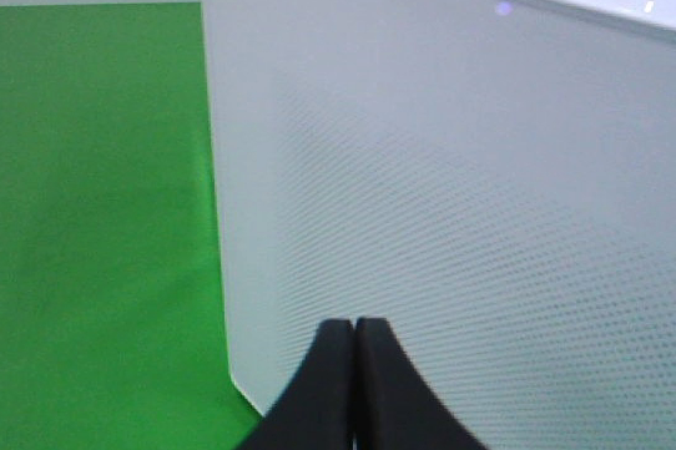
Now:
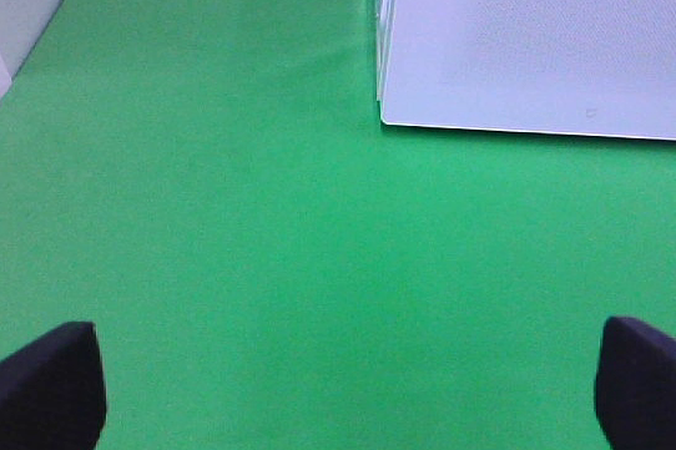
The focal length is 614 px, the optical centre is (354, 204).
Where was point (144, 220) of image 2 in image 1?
out of view
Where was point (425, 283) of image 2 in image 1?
out of view
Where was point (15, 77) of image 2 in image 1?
out of view
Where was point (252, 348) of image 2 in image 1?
out of view
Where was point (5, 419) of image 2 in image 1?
on the gripper
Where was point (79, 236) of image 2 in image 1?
out of view
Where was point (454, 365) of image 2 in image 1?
out of view
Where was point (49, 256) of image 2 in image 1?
out of view
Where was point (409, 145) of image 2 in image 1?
hidden
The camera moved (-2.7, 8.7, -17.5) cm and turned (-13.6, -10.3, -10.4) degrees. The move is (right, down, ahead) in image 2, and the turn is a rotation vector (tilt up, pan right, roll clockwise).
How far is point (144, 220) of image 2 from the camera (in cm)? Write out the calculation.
Match in image 1: out of view, so can't triangulate
Depth by eye ≈ 46.9 cm
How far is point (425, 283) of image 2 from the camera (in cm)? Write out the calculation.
Match in image 1: out of view, so can't triangulate
Depth by eye ≈ 43.9 cm
